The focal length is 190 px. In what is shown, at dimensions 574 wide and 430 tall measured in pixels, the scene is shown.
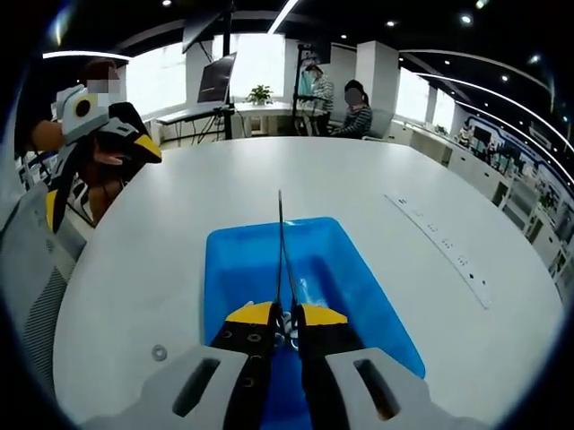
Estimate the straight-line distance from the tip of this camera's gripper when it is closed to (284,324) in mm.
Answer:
30

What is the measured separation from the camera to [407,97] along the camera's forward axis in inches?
134.02

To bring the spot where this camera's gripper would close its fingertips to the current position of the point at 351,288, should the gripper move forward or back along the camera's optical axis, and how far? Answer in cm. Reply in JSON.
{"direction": "forward", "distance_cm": 2.5}

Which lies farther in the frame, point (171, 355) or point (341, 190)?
point (341, 190)

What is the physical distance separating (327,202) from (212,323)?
25.2 centimetres

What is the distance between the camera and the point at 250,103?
2806mm

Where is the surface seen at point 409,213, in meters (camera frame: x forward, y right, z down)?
(0.292, 0.219, -0.009)

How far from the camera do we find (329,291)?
17.2 cm

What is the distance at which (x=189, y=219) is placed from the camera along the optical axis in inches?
9.94

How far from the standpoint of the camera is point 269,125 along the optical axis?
2.597m

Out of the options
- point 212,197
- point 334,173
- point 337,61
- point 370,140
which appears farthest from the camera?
point 337,61

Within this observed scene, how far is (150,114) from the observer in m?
2.910

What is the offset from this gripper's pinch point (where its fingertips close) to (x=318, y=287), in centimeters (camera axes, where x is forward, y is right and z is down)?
(5.1, 2.6, 0.5)

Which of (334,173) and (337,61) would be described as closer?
(334,173)

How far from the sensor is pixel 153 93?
266.3cm

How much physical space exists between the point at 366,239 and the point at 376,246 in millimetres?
17

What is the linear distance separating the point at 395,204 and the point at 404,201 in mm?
38

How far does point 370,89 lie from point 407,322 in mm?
4242

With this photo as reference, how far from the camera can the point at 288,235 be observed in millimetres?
180

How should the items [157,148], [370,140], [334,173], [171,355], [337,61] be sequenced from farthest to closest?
[337,61], [370,140], [334,173], [157,148], [171,355]

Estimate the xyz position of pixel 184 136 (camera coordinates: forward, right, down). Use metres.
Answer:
(3.561, -2.358, -1.877)

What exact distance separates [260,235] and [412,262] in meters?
0.193

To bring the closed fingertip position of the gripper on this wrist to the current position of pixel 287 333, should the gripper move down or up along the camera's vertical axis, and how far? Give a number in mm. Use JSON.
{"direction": "down", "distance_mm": 32}

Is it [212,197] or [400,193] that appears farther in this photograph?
[400,193]

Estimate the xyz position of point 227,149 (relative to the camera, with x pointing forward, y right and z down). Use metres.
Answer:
(0.528, -0.184, -0.212)

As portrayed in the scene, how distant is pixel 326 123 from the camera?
2043 mm

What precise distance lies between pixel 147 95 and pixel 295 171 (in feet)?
15.172
